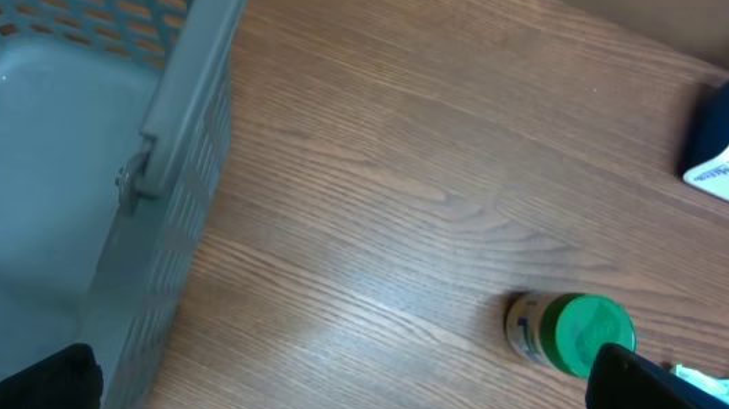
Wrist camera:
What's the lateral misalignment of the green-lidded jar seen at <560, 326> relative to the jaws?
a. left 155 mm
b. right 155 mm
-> b
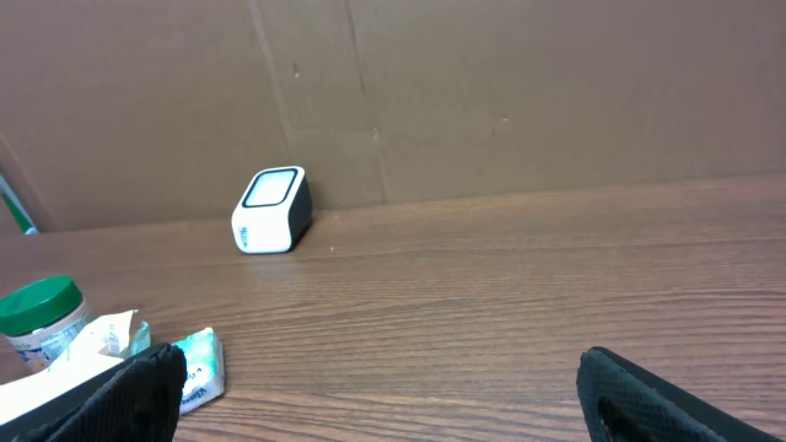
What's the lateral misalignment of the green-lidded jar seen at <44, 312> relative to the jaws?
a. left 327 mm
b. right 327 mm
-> a
